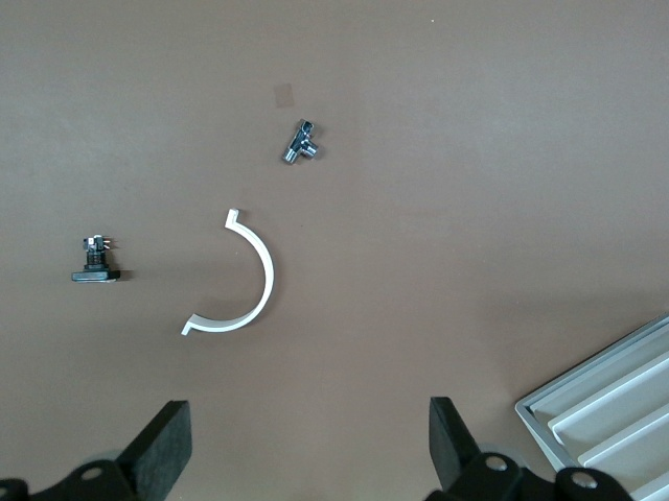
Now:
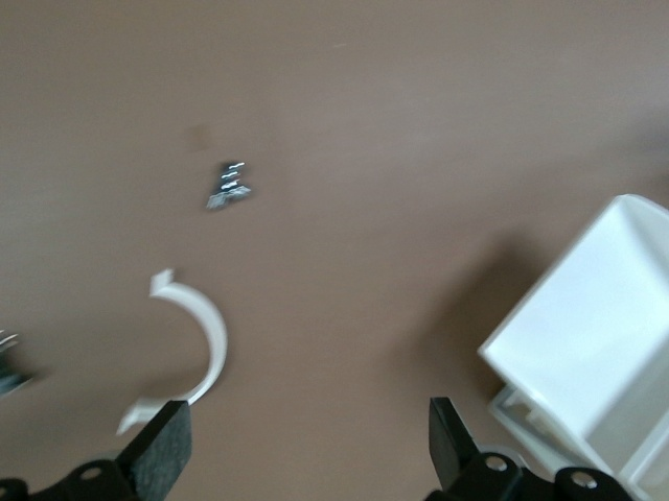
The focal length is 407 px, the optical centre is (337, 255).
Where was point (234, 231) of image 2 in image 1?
[300, 185]
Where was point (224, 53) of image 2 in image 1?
[320, 18]
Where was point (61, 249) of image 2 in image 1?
[155, 176]
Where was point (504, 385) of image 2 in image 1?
[536, 390]
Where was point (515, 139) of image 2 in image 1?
[607, 140]
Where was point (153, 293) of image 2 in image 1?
[221, 228]
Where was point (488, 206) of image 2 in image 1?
[559, 206]
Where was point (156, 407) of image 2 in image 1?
[208, 325]
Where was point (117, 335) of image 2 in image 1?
[187, 257]
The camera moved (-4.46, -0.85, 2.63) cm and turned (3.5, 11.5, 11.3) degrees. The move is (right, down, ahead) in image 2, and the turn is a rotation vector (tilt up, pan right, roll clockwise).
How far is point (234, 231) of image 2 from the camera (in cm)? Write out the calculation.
In image 1: (300, 185)
Lens distortion: small
With the camera's turn undone = (300, 185) rotated by (-3.5, -11.5, -11.3) degrees = (205, 225)
Parallax in x = 205 - 234 = -29 px
Pixels from centre = 205 - 337 = -132 px
Depth = (focal length * move right - pixels from centre * move ahead) / parallax = (407 * (-4.46) - (-132) * 2.63) / (-29) = (-1815.22 - (-347.16)) / (-29) = -1468.06 / (-29) = 50.6 cm
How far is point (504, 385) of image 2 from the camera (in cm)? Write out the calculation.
In image 1: (536, 390)
Lens distortion: small
With the camera's turn undone = (536, 390) rotated by (-3.5, -11.5, -11.3) degrees = (469, 374)
Parallax in x = 469 - 504 = -35 px
Pixels from centre = 469 - 337 = 132 px
Depth = (focal length * move right - pixels from centre * move ahead) / parallax = (407 * (-4.46) - 132 * 2.63) / (-35) = (-1815.22 - 347.16) / (-35) = -2162.38 / (-35) = 61.8 cm
